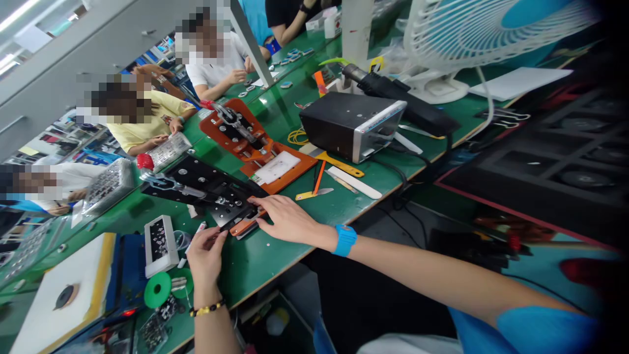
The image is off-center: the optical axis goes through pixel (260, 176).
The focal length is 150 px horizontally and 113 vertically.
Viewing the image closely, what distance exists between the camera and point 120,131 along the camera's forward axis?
88.5 centimetres

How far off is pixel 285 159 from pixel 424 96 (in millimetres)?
374

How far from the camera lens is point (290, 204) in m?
0.325

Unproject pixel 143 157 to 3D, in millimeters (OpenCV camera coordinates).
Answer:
(-189, -40, 247)

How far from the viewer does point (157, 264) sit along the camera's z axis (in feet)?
1.295

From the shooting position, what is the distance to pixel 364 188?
31.4 centimetres

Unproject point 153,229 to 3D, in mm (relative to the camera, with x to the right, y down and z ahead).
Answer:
(-362, 236, 517)

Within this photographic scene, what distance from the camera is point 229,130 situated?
30.6cm

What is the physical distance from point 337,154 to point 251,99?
24.84 inches

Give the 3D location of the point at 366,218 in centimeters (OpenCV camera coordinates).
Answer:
(61.8, 32.9, 89.7)

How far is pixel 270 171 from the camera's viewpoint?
418mm

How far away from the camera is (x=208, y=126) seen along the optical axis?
285 mm

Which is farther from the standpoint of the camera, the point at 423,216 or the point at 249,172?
the point at 423,216

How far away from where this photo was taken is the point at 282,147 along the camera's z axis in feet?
1.486

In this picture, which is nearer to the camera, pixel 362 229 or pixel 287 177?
pixel 287 177

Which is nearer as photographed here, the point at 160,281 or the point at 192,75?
the point at 160,281

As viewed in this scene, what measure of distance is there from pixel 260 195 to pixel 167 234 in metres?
0.320

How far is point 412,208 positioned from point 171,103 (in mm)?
1577

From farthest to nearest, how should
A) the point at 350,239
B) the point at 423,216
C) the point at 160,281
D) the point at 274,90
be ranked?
the point at 423,216 > the point at 274,90 > the point at 160,281 > the point at 350,239

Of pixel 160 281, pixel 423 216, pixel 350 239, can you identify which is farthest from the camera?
pixel 423 216

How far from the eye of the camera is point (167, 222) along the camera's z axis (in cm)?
49.1

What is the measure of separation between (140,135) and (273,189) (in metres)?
0.987

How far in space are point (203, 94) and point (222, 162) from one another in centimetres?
55.2
